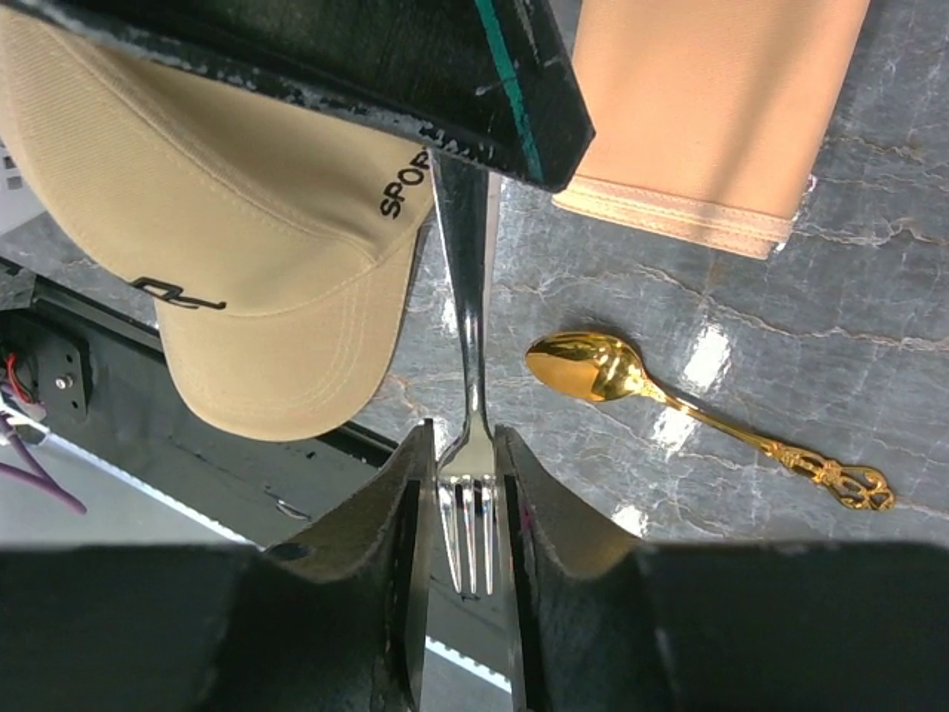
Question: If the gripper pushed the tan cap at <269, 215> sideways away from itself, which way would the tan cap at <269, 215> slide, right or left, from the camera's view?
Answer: Left

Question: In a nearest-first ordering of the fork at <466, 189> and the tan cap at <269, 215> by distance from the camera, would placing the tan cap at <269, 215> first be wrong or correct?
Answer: Wrong

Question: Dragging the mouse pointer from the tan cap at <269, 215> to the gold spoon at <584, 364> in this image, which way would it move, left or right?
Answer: Right

